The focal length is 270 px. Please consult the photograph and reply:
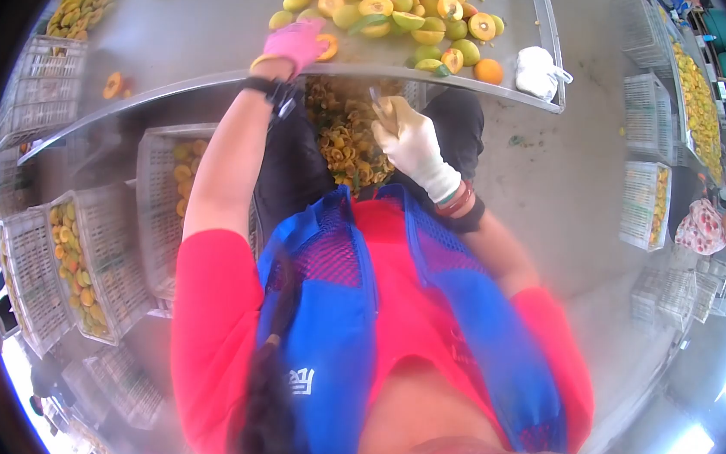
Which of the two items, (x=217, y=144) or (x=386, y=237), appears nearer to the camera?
(x=217, y=144)

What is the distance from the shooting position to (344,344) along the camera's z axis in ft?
0.620

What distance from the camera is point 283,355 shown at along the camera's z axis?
0.171 m

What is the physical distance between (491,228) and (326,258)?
239 millimetres

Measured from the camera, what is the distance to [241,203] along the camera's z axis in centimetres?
30.0

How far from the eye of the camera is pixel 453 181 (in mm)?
346

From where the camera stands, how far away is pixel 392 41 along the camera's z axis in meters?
0.465

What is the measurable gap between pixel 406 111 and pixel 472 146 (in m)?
0.196

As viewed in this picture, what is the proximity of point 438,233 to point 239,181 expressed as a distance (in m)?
0.260

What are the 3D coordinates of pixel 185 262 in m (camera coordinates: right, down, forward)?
(-0.177, 0.035, 0.218)

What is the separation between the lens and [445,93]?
0.447 m

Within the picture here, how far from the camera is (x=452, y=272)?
0.269 meters

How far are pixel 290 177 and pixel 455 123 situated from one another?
0.319 m

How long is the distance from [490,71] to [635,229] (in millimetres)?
1513

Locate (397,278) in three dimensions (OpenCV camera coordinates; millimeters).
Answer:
(35, 53, 270)

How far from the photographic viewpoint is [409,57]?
0.465 metres

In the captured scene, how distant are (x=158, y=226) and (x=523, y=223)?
145.5cm

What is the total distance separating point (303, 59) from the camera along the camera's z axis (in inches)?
12.48

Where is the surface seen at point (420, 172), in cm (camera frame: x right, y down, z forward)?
(7.7, -7.3, 34.6)
